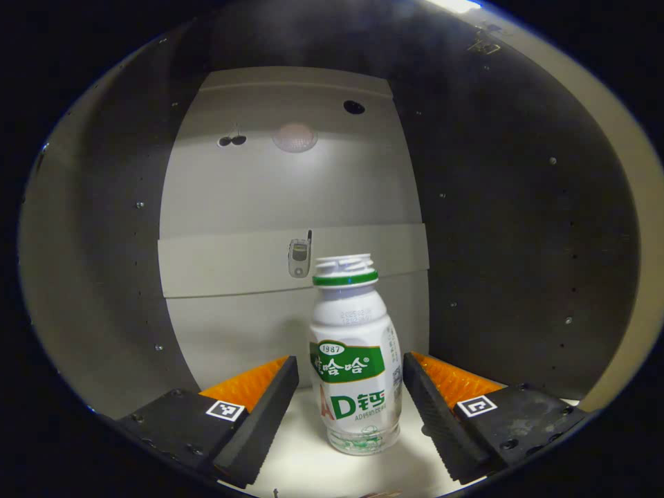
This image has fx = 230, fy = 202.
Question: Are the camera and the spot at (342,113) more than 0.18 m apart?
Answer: Yep.

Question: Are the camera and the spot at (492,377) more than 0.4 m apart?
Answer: Nope.

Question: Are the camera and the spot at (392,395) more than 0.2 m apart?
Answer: Nope.

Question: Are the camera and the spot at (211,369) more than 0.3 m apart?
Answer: Nope.

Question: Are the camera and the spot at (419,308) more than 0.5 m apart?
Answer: Nope.

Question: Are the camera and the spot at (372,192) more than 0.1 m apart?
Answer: Yep.

